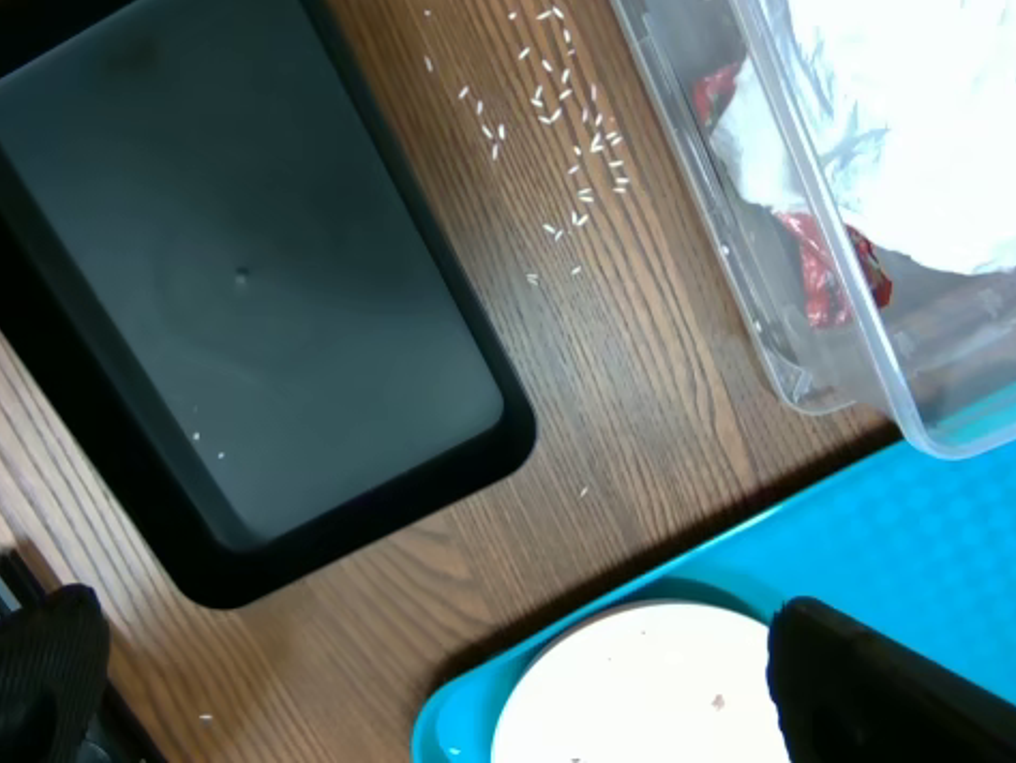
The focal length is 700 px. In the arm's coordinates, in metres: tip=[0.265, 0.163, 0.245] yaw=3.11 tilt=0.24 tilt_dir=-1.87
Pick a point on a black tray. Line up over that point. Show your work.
Black tray: at (384, 373)
Going straight down, the gripper lands at: (406, 335)
Gap right in the picture ≈ -0.010 m
Gap up in the picture ≈ -0.019 m
Picture right, in the arm's axes = (cos(yaw), sin(yaw)) = (cos(3.11), sin(3.11)) = (-1.000, 0.032)
Picture up, in the arm's axes = (-sin(yaw), cos(yaw)) = (-0.032, -1.000)
Move = gap right × picture right + gap up × picture up = -0.010 × (-1.000, 0.032) + (-0.019) × (-0.032, -1.000) = (0.011, 0.019) m
New position = tip + move = (0.265, 0.163) + (0.011, 0.019) = (0.276, 0.182) m
Distance to move = √(0.011² + 0.019²) = 0.022 m
Lined up to begin with (within 0.02 m)? 0.022 ≥ 0.02, so no
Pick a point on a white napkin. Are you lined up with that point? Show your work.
White napkin: at (937, 76)
Going straight down, the gripper lands at: (406, 335)
Gap right in the picture ≈ 0.210 m
Gap up in the picture ≈ 0.114 m
Picture right, in the arm's axes = (cos(yaw), sin(yaw)) = (cos(3.11), sin(3.11)) = (-1.000, 0.032)
Picture up, in the arm's axes = (-sin(yaw), cos(yaw)) = (-0.032, -1.000)
Move = gap right × picture right + gap up × picture up = 0.210 × (-1.000, 0.032) + 0.114 × (-0.032, -1.000) = (-0.214, -0.107) m
New position = tip + move = (0.265, 0.163) + (-0.214, -0.107) = (0.051, 0.056) m
Distance to move = √((-0.214)² + (-0.107)²) = 0.239 m
Lined up (within 0.02 m)? 0.239 ≥ 0.02, so no
